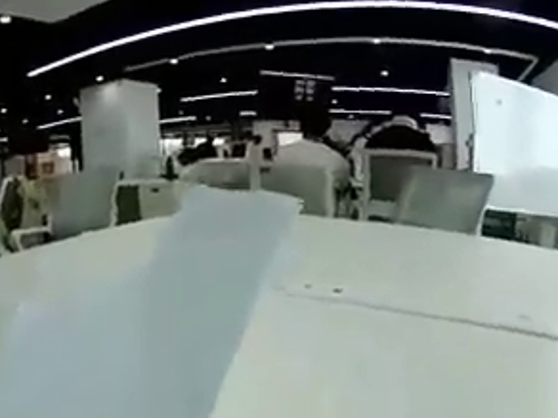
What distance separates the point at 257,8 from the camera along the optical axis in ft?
12.912

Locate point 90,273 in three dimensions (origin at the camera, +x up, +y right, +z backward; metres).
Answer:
(-0.075, -0.225, -0.442)

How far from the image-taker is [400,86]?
19.767 ft

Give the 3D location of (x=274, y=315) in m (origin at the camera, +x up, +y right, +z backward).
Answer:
(-0.089, -0.003, -0.330)

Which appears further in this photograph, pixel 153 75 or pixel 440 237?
pixel 153 75

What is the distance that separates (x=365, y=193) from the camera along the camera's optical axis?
2325 mm

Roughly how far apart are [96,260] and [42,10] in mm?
3482

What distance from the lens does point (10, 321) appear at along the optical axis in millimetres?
279

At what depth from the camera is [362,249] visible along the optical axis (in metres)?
0.626

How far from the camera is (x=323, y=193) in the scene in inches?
86.45

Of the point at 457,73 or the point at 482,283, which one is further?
the point at 457,73

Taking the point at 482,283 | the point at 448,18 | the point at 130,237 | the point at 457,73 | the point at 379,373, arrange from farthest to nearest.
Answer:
the point at 457,73 > the point at 448,18 > the point at 130,237 > the point at 482,283 > the point at 379,373

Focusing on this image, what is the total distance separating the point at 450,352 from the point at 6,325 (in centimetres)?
36.0

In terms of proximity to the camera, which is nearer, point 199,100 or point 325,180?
point 325,180

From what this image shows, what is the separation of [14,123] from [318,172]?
14.244 feet

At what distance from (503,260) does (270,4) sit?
156.93 inches

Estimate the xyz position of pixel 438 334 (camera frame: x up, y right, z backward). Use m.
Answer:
(-0.092, 0.135, -0.301)

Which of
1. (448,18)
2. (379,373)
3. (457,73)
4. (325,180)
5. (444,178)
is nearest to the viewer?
(379,373)

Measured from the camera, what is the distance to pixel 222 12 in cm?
400.6

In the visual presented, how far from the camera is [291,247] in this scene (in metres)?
0.609

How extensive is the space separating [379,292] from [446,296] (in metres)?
0.077

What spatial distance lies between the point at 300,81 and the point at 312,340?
2.923 metres

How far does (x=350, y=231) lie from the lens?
2.591 ft
